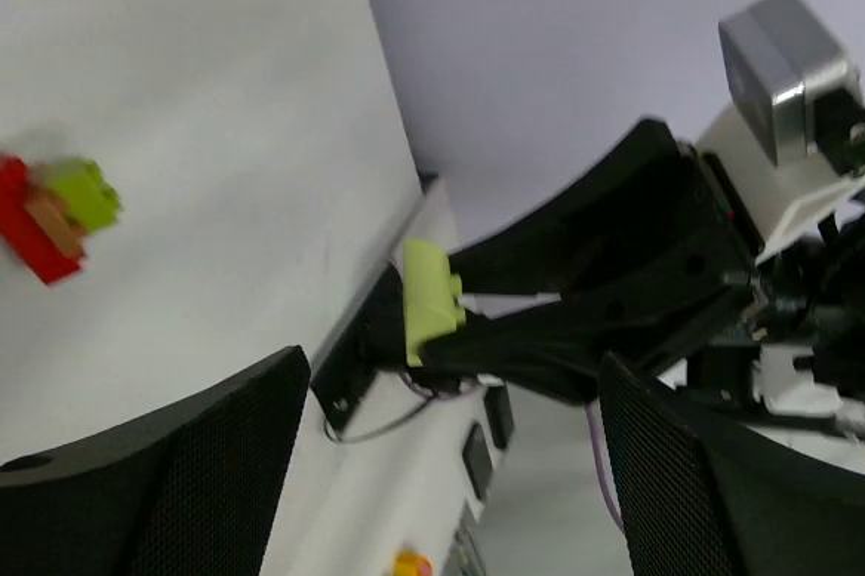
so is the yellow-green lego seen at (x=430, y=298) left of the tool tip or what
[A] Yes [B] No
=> A
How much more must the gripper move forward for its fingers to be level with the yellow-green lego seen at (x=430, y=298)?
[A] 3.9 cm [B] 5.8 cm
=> B
